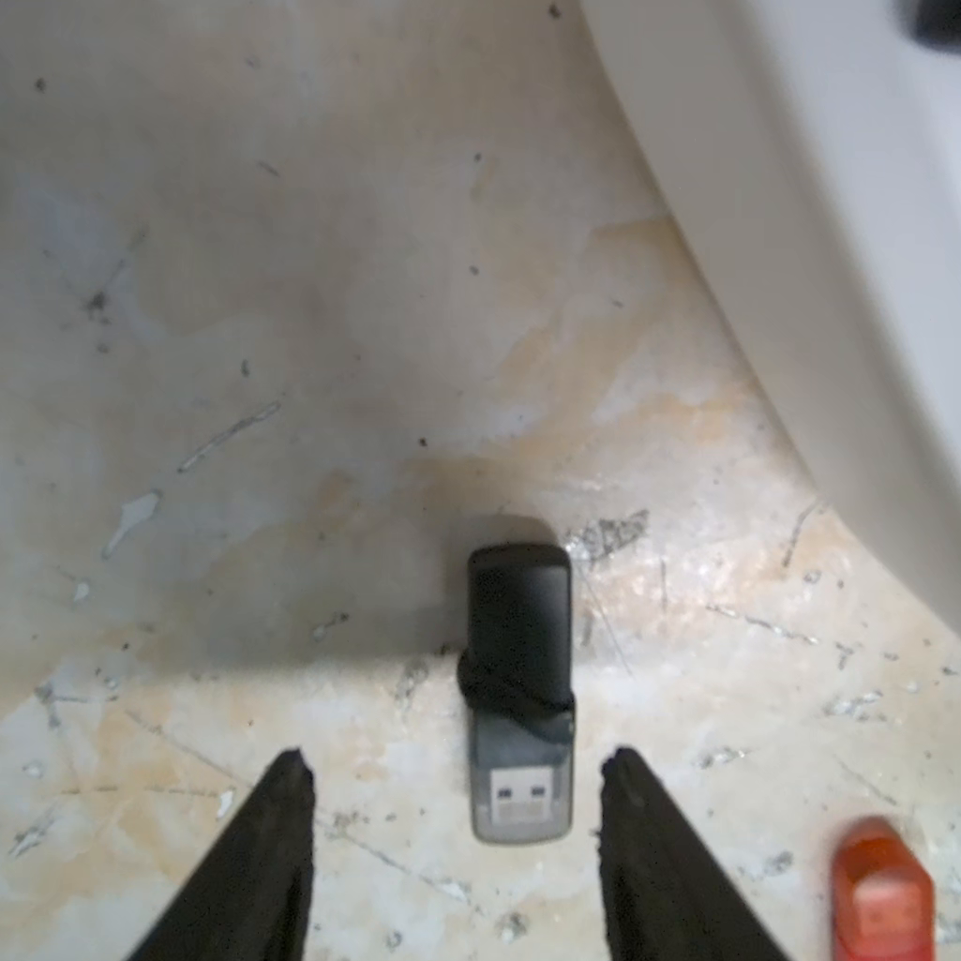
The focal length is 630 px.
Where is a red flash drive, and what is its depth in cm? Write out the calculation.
Location: (879, 878)
Edge pixels: (834, 900), (933, 899)
Apparent size = sqrt((933 - 834)^2 + (900 - 899)^2) = 99 px
Actual size: about 1.8 cm
Distance from the camera = focal length * actual size / apparent size = 630 * 1.8 / 99 = 11.5 cm
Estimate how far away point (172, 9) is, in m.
0.089
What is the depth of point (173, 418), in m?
0.103
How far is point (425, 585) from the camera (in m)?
0.112
